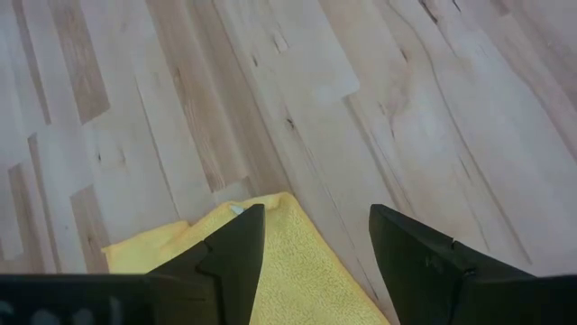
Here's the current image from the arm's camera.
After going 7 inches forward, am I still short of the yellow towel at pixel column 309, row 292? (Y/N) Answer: N.
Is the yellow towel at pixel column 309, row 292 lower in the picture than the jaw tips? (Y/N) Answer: Y.
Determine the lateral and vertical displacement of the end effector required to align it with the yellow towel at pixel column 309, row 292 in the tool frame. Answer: Right 0.3 inches / down 5.5 inches.
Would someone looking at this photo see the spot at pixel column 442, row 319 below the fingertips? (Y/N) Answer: Y.
